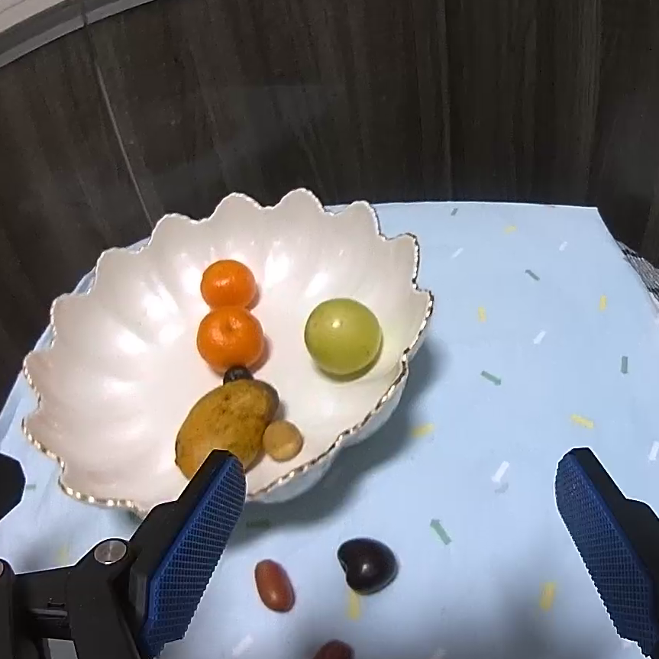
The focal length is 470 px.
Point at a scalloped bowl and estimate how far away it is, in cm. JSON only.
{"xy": [118, 297], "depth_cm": 33.8}
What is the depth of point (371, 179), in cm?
65.0
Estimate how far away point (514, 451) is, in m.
0.264
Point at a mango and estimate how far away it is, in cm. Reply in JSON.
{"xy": [225, 415], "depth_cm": 25.1}
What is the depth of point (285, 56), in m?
0.482
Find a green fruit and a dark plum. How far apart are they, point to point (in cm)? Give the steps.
Green fruit: pixel (344, 337), depth ≈ 28.3 cm
Dark plum: pixel (368, 566), depth ≈ 20.3 cm
Gap across the image ≈ 10.9 cm
Depth gap = 28.3 − 20.3 = 8.0 cm
Straight-line distance = √(gap across the image² + depth gap²) = √(10.9² + 8.0²) = 13.5 cm
